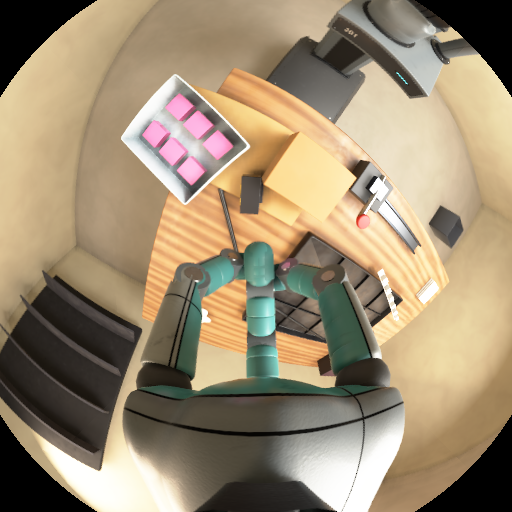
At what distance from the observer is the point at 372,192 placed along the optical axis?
0.42 m

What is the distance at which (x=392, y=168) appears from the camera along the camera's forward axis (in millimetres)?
1066

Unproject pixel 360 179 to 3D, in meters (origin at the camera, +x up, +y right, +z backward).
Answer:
(0.218, 0.298, -0.427)

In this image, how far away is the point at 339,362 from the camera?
0.155 feet

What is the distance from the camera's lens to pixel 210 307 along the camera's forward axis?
78.8 centimetres

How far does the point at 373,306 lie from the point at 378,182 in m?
0.69

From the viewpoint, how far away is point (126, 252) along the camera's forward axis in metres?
1.49

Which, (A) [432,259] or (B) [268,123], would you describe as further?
(A) [432,259]

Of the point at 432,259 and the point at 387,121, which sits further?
the point at 387,121

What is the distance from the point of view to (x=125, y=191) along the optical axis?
45.86 inches

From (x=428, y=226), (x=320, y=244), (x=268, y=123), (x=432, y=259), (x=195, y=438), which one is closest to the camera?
(x=195, y=438)

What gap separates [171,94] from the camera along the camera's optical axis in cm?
31.2

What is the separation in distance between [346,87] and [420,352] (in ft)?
9.67

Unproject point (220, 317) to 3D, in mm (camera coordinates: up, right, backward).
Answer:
(-296, -171, -828)

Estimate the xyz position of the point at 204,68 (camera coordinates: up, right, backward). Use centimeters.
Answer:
(124.9, -34.3, -70.7)

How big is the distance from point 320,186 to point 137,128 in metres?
0.52

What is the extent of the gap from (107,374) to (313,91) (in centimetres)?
221.1

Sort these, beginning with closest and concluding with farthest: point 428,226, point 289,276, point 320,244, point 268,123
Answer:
point 289,276, point 268,123, point 320,244, point 428,226

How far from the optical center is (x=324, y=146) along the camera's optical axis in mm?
434

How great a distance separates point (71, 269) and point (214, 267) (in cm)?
223.3

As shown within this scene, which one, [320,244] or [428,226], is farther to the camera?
[428,226]

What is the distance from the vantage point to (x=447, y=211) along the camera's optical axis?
3.541 feet

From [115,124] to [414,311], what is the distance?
264.9cm
